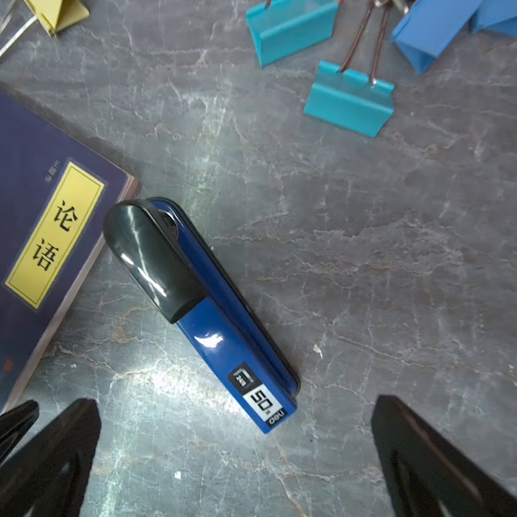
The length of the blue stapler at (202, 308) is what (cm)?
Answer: 14.2
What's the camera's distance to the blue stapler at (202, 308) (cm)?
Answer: 15.7
